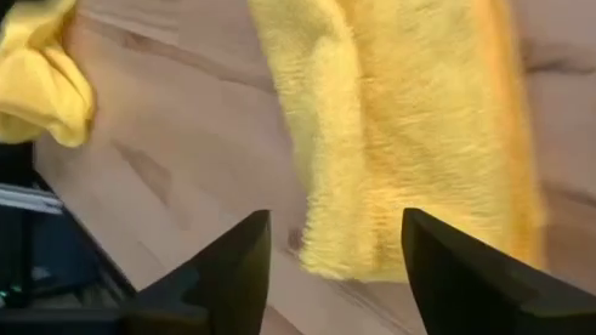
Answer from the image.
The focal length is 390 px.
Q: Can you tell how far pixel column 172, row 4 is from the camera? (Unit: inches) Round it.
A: Roughly 11 in.
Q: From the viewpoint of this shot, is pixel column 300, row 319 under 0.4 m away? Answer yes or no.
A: Yes
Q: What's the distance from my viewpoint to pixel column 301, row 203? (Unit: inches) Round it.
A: I'd estimate 9 in.
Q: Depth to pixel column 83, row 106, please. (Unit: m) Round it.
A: 0.39 m.
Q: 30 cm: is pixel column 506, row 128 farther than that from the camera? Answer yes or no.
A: No
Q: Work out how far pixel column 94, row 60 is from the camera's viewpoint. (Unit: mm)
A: Approximately 388 mm.
